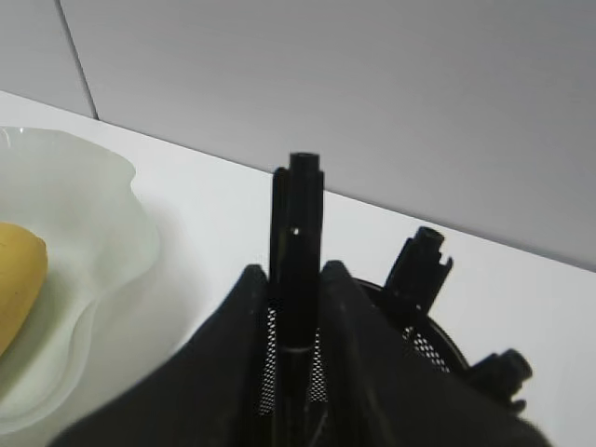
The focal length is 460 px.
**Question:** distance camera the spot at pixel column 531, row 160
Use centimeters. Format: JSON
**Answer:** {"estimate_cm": 25.1}

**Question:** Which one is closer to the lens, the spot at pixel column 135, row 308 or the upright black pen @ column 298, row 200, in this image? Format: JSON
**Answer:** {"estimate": "upright black pen @ column 298, row 200"}

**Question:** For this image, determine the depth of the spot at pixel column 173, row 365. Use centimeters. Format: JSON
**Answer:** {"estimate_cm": 7.5}

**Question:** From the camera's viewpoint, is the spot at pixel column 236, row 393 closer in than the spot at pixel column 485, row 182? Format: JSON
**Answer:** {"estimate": true}

